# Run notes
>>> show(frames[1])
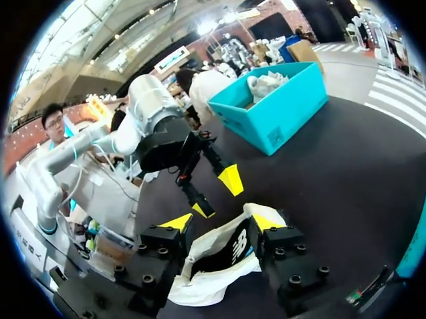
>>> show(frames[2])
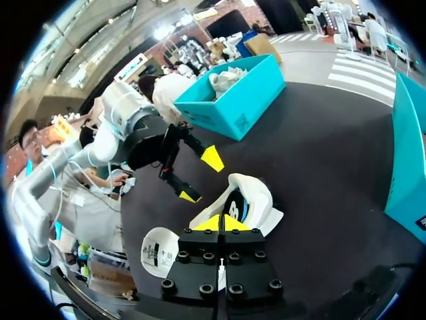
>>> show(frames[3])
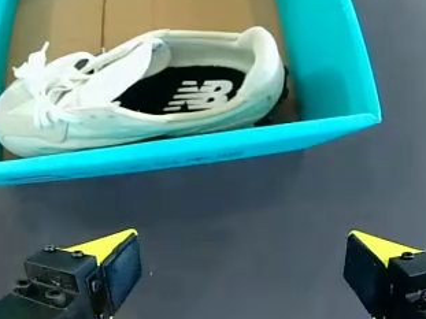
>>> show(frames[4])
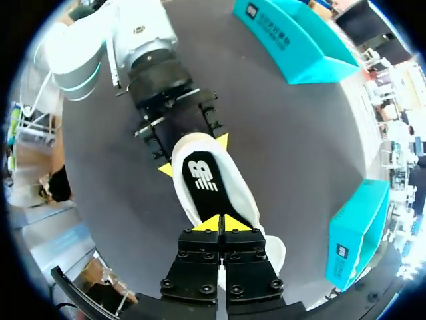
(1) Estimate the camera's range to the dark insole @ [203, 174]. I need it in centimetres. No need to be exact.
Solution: Approx. 21 centimeters.
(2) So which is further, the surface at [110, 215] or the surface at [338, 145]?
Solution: The surface at [338, 145].
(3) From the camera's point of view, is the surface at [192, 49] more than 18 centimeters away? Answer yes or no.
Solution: Yes.
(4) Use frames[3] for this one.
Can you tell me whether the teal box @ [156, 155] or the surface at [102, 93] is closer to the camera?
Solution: The teal box @ [156, 155].
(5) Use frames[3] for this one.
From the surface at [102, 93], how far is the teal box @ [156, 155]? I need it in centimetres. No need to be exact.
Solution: Approx. 7 centimeters.
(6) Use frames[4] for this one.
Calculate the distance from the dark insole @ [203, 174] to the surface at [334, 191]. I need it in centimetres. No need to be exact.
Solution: Approx. 38 centimeters.
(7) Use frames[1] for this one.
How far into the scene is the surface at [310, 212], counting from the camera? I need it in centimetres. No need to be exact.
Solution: Approx. 19 centimeters.
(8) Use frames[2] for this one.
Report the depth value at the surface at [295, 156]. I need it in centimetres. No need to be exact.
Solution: Approx. 28 centimeters.
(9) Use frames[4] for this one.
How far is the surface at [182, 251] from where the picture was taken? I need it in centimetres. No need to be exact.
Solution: Approx. 7 centimeters.
